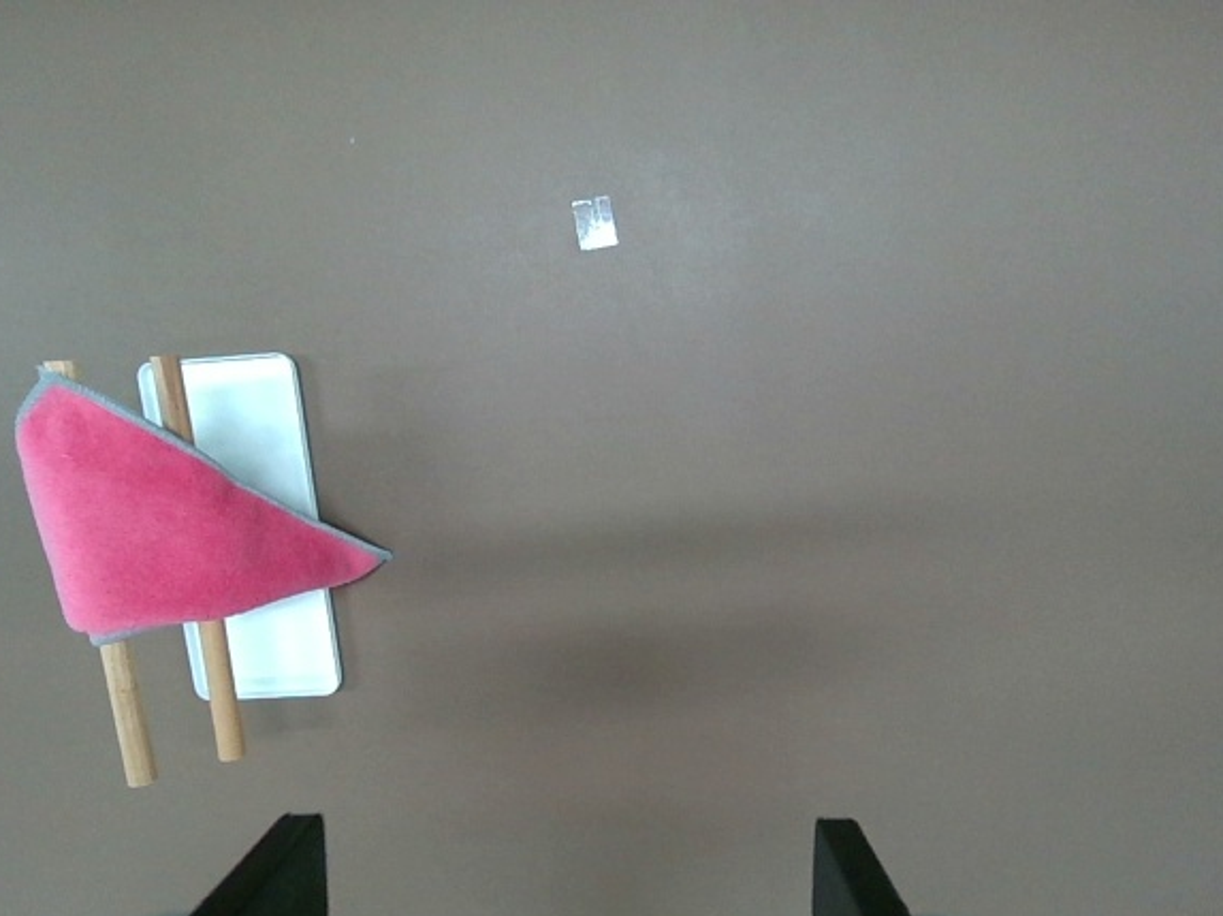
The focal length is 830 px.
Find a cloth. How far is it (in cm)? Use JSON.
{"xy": [156, 539], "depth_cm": 44.9}
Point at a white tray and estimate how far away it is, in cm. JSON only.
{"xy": [242, 396], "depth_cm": 55.3}
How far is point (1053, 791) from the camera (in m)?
0.591
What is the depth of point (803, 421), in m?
0.547
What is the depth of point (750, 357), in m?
0.540
